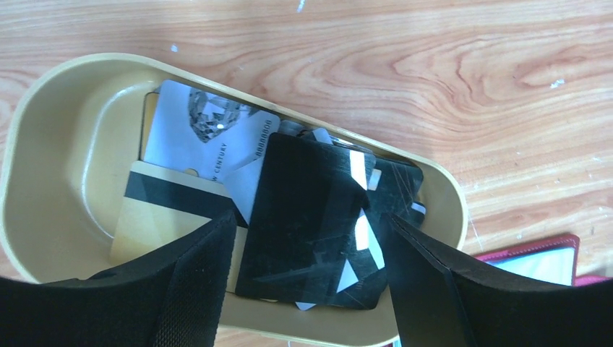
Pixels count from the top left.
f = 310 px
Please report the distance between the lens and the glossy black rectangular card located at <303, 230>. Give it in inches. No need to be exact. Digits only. 6
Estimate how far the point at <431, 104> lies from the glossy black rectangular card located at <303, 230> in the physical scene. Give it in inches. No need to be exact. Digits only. 4
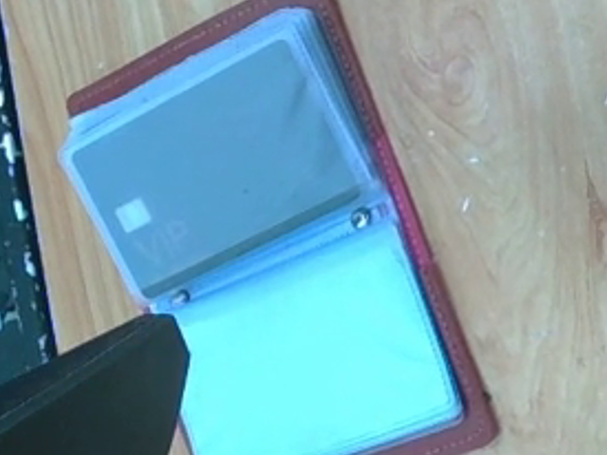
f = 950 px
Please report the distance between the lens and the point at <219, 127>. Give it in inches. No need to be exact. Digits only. 12
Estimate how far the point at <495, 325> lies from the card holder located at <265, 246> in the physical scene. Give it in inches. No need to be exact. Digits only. 3
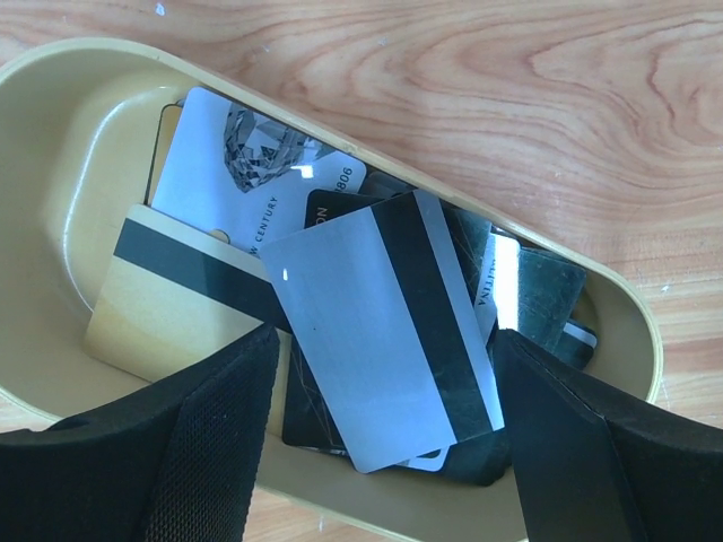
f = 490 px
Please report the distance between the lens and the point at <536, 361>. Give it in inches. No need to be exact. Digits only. 4
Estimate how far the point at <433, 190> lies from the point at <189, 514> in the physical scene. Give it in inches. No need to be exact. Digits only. 4
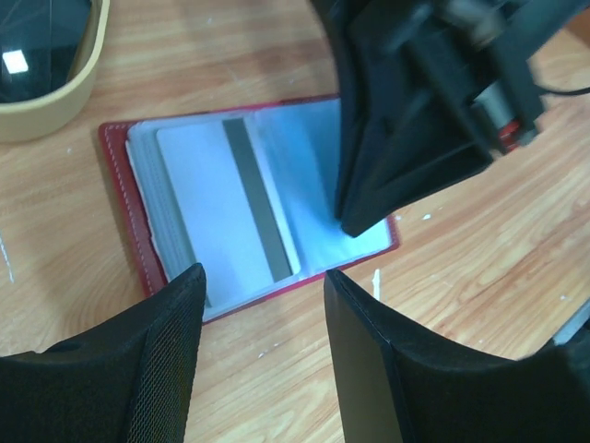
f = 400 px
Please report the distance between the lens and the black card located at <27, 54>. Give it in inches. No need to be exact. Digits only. 6
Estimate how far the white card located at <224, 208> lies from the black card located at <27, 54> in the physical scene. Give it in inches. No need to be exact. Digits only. 4
